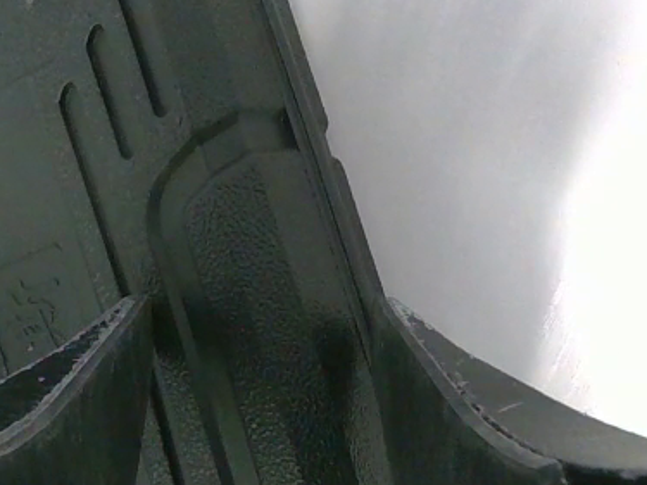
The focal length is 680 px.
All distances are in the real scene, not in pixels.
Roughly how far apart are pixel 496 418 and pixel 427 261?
90 mm

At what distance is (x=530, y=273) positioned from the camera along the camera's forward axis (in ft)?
0.54

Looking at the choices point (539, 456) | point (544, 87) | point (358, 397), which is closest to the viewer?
point (539, 456)

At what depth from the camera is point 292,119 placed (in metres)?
0.14

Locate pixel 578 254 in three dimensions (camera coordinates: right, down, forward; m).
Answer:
(0.058, 0.003, 0.160)

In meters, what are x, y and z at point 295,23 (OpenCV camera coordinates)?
(-0.007, -0.058, 0.177)

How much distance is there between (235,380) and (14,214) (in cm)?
7.0

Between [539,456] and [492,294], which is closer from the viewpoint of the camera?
[539,456]

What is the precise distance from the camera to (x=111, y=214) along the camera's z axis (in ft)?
0.47

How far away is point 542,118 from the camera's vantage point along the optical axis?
0.16 metres

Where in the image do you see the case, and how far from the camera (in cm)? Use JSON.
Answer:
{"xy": [19, 95], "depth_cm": 15.2}

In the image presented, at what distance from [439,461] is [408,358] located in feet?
0.07

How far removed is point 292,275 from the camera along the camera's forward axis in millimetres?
126

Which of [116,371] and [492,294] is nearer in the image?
[116,371]

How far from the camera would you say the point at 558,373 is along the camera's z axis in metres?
0.16

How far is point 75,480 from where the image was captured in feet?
0.28

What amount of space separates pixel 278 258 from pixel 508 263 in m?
0.07

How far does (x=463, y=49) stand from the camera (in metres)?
0.16
